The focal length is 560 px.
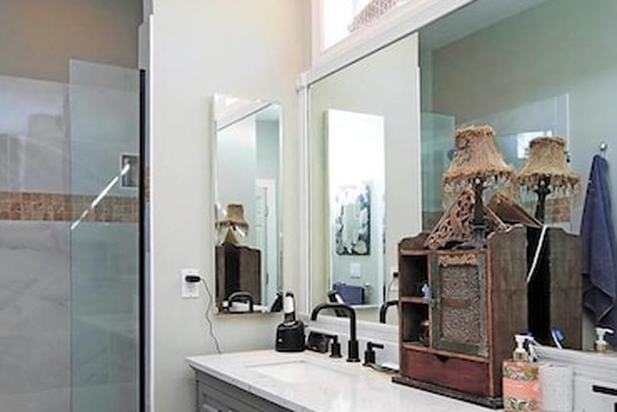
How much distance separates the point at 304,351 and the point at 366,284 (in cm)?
43

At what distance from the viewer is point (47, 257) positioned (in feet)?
9.95

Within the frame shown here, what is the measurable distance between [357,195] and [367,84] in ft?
1.59

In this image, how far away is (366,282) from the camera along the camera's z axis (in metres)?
2.43

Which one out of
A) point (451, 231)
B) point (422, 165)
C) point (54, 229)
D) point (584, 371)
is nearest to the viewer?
point (584, 371)

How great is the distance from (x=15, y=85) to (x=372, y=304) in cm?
228

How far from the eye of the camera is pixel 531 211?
175 centimetres

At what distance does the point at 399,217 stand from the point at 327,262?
1.61 ft

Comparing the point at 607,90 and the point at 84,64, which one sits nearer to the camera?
the point at 607,90

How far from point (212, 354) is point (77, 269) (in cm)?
71

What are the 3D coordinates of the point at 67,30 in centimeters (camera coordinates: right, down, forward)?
(-142, -102, 334)

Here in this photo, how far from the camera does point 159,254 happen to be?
2.41 m

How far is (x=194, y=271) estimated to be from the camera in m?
2.48

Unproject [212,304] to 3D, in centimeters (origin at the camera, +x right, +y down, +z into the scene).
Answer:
(-44, 46, 251)

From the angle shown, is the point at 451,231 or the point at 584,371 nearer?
the point at 584,371

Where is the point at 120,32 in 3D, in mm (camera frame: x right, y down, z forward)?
(-1158, -1052, 3498)

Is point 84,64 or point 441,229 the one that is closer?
point 441,229

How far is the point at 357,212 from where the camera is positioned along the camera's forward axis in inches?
99.4

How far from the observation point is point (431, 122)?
2.21 metres

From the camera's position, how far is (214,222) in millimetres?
2561

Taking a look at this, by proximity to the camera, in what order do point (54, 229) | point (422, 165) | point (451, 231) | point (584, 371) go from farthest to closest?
point (54, 229) → point (422, 165) → point (451, 231) → point (584, 371)

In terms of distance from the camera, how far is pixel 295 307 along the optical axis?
2.74 metres

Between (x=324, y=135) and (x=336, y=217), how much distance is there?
0.41 meters
